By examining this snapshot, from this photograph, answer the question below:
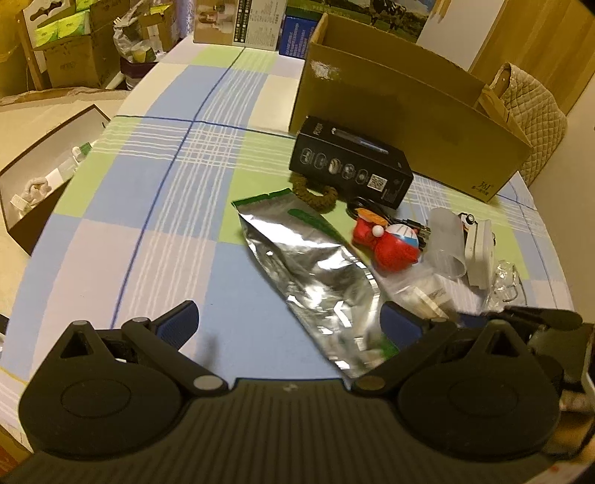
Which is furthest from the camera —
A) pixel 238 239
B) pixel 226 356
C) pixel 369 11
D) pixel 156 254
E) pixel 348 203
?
pixel 369 11

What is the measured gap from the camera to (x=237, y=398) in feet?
0.179

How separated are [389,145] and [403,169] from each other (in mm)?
58

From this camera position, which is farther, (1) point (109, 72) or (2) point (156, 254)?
(1) point (109, 72)

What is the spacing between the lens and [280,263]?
0.228 metres

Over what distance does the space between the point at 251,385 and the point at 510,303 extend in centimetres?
30.8

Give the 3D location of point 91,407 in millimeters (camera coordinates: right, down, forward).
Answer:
(-45, 38, 41)

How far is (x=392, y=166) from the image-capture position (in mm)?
266

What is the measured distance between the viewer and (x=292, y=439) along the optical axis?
4.3cm

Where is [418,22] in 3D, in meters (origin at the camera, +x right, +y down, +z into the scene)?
(0.254, -0.422, 0.383)

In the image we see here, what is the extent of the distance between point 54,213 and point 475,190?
557 mm

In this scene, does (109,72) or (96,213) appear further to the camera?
(109,72)

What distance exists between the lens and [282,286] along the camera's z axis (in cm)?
22.4

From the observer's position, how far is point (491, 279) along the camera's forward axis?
246mm

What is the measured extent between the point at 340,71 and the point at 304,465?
0.316 m

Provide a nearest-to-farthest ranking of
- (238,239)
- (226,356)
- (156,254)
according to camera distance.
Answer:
(226,356) < (156,254) < (238,239)

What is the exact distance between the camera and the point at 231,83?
1.287 ft

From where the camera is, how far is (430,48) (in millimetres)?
819

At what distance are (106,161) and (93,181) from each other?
0.034m

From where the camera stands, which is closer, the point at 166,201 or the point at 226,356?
the point at 226,356

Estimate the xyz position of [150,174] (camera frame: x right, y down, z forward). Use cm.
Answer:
(-15.3, -6.8, 27.1)

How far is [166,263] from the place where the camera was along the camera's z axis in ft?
0.729

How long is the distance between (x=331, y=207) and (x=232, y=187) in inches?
4.18
